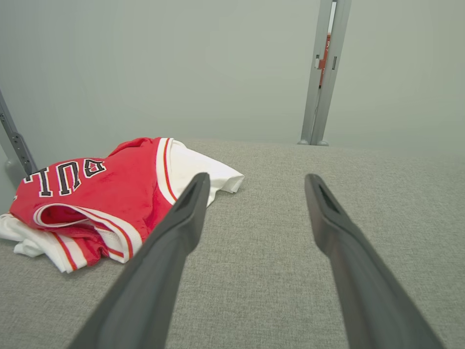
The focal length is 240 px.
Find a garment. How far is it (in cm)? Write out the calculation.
Position in the image: (92, 203)
Endpoints: (7, 238), (233, 169)
Span in the image = sqrt((233 - 7)^2 + (238 - 169)^2) = 236 px
Actual span ≈ 25.2 cm
Depth = focal length * actual span / span in the image = 240 * 25.2 / 236 = 25.6 cm
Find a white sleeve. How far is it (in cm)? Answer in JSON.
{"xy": [192, 163], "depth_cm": 31.8}
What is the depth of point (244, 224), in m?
0.264
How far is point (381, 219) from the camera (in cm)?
27.5
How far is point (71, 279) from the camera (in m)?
0.208
